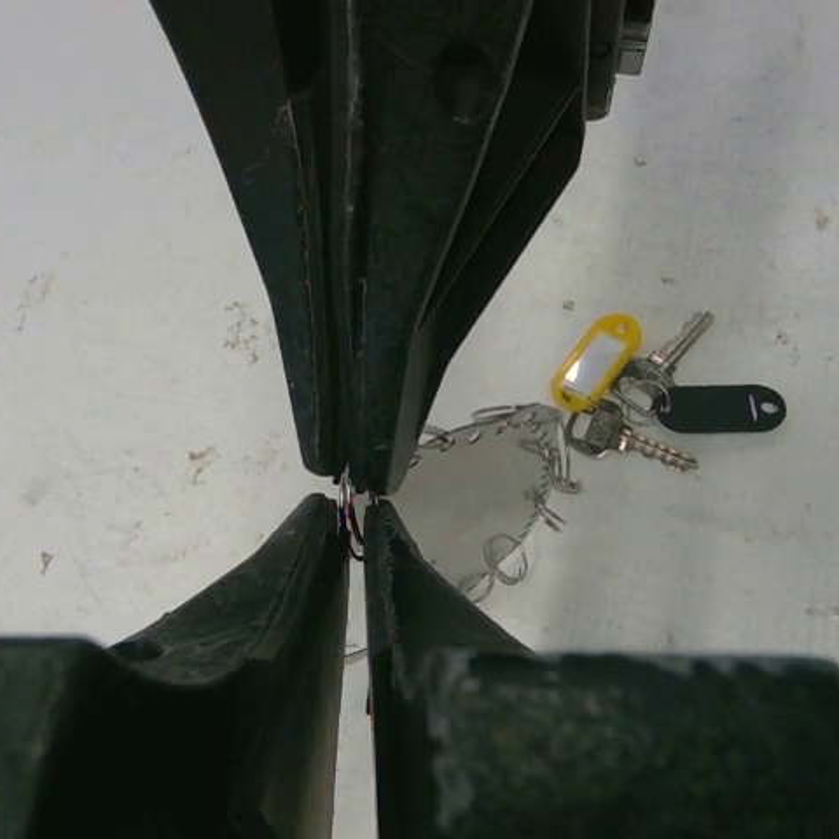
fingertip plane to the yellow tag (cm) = 14
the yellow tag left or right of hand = right
